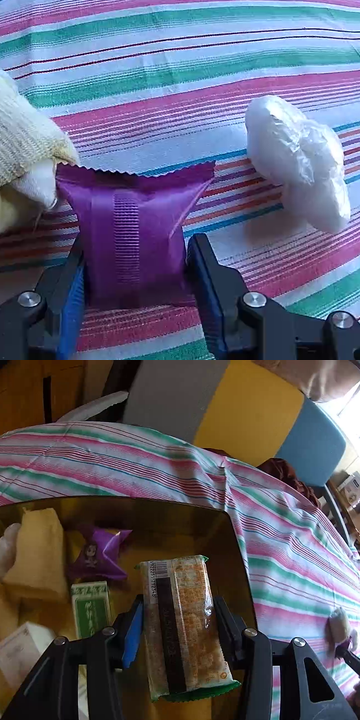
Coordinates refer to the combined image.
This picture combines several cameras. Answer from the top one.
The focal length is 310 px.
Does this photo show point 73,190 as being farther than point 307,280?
No

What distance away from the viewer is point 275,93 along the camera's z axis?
0.538 ft

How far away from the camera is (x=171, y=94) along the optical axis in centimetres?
15.4

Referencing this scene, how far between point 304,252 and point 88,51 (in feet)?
0.512

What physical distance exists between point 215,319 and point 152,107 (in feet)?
0.349

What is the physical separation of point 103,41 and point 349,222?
17.0 centimetres

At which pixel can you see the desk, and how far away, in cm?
(148, 12), 17.0 cm

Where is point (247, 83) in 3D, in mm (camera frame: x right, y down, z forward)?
(39, -53, 163)

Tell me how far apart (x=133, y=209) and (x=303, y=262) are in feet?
0.292

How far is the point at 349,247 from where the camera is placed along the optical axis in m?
0.141

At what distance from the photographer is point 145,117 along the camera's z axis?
0.147 meters

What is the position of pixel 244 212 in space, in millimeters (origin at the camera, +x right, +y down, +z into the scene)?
(30, 15, 139)

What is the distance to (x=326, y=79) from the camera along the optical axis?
0.176m

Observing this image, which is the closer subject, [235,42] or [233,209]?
[233,209]

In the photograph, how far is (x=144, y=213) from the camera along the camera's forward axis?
98 mm

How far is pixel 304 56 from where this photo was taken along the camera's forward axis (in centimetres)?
17.8

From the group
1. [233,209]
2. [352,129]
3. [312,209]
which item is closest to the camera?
[312,209]

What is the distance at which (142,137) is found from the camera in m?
0.143
